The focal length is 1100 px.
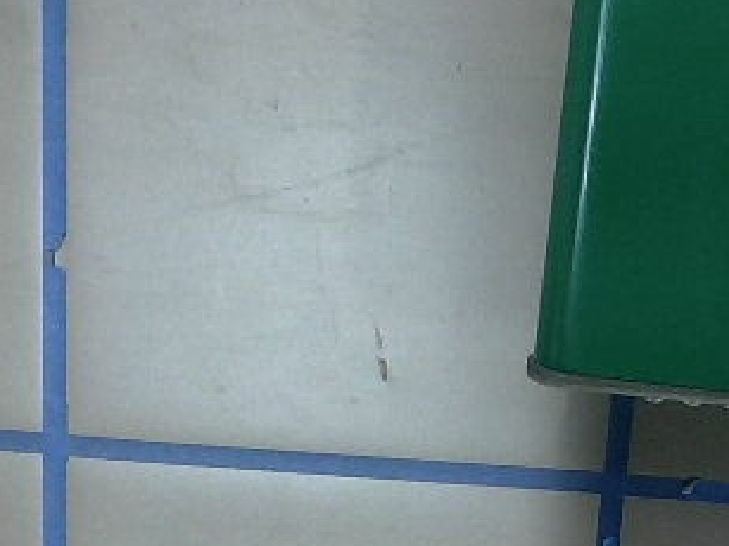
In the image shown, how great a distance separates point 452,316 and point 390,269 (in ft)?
0.107

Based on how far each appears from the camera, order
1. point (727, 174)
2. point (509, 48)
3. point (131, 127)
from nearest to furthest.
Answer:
point (727, 174)
point (509, 48)
point (131, 127)

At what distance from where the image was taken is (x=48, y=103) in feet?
1.516

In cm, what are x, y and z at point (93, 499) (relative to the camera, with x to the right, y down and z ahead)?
(-11.6, 9.8, 50.3)

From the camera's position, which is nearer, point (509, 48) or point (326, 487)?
point (509, 48)

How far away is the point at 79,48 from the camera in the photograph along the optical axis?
45.5 cm

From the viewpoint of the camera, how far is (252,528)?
0.498m

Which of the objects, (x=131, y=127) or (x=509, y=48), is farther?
(x=131, y=127)

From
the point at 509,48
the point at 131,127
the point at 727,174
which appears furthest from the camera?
the point at 131,127

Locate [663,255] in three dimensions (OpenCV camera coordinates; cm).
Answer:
(10.3, -0.6, 37.2)

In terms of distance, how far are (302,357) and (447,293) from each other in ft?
0.222

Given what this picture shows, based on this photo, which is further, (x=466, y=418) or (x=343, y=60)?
(x=466, y=418)

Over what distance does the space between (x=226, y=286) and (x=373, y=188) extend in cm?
7.5

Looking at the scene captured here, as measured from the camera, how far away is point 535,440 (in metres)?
0.471

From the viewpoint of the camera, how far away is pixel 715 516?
0.468 metres

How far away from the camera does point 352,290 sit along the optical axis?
465 millimetres

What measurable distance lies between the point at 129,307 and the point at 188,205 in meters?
0.051

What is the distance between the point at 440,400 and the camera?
0.472m

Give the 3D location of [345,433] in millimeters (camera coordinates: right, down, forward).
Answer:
(-8, 69, 481)

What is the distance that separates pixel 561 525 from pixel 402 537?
70 millimetres

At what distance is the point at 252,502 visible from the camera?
49.4 centimetres

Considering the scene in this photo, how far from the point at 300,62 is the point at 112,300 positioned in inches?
5.05

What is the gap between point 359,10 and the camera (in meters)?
0.436
